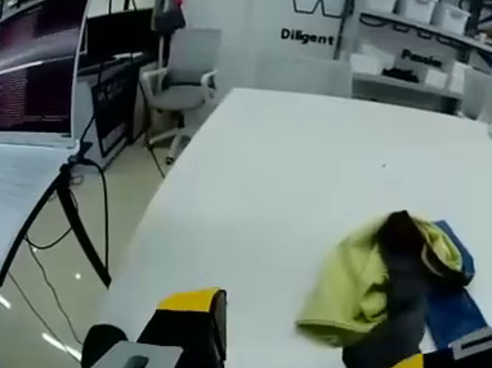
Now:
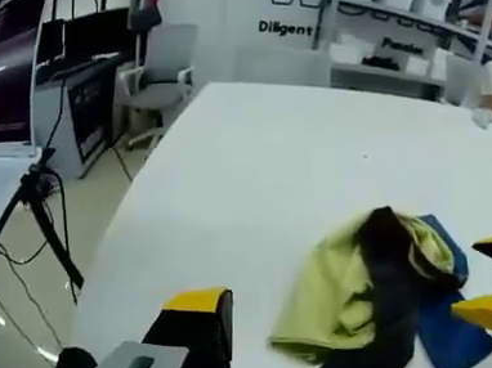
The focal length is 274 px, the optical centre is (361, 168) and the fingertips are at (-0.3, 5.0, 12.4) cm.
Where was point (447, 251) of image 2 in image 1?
[456, 252]
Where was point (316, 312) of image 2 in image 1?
[339, 299]
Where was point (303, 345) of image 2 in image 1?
[328, 327]
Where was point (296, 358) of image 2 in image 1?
[319, 340]
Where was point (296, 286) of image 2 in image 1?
[321, 277]
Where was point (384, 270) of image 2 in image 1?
[399, 266]
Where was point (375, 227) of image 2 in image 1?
[392, 228]
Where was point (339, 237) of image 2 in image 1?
[360, 236]
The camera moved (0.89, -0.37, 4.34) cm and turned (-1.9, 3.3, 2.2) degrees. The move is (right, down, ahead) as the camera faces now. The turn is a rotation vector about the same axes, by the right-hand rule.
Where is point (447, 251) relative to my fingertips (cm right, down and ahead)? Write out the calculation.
Match in image 1: (456, 252)
Lens distortion: too large to triangulate
Estimated depth ≈ 34.3 cm
Right of the camera ≈ 11.5 cm
Down from the camera ≈ 11.2 cm
Offset = (right, down, depth) - fingertips = (11.5, 11.2, 34.3) - (-0.3, 5.0, 12.4) = (11.8, 6.2, 21.9) cm
Between the fingers? no
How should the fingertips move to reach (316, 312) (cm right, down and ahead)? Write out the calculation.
Match in image 1: (339, 299)
Lens distortion: too large to triangulate
Estimated depth ≈ 25.9 cm
Right of the camera ≈ -4.8 cm
Down from the camera ≈ 15.3 cm
Offset = (right, down, depth) - fingertips = (-4.8, 15.3, 25.9) - (-0.3, 5.0, 12.4) = (-4.5, 10.3, 13.5) cm
Between the fingers? no
